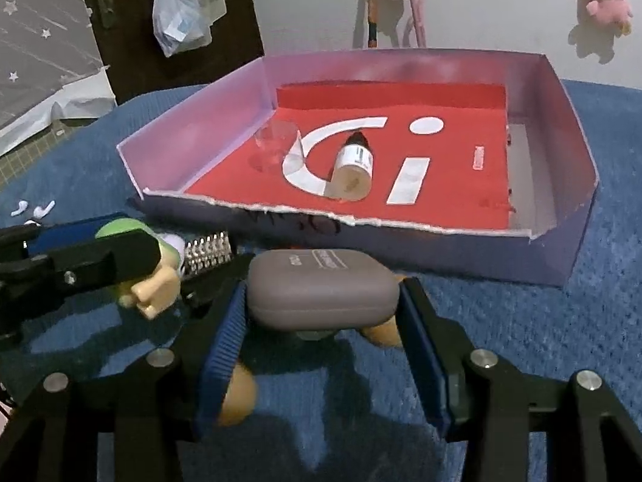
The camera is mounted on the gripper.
Query: Straight-line distance, the red sheet at (x=465, y=180) to the grey eyeshadow case at (x=307, y=287) in cm?
Result: 19.1 centimetres
Query: The grey eyeshadow case — real length in cm?
Result: 4.5 centimetres
